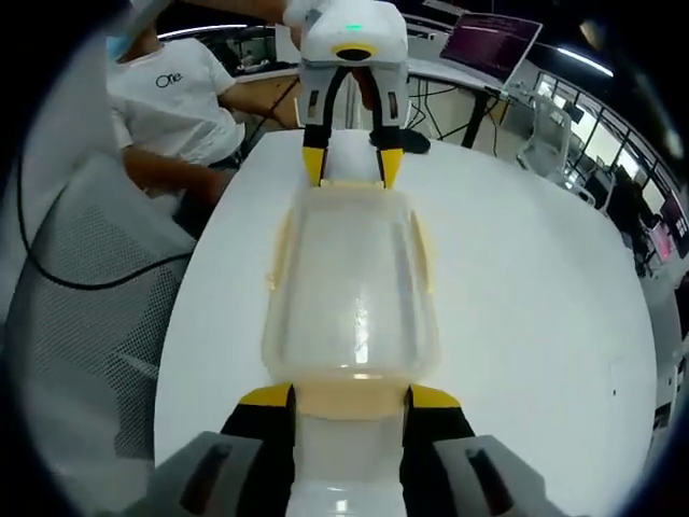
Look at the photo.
the surface at (x=207, y=255) or the surface at (x=483, y=128) nearer to camera
Answer: the surface at (x=207, y=255)
the surface at (x=392, y=139) or the surface at (x=384, y=87) nearer to camera
Answer: the surface at (x=384, y=87)
the surface at (x=313, y=193) or the surface at (x=422, y=151) nearer to camera
Answer: the surface at (x=313, y=193)
Is the surface at (x=327, y=97) less than 0.07 meters from the camera?
Answer: no
Find the real distance, not the image one, between the surface at (x=327, y=97) and the surface at (x=313, y=193). Answer in m.
Answer: roughly 0.10 meters
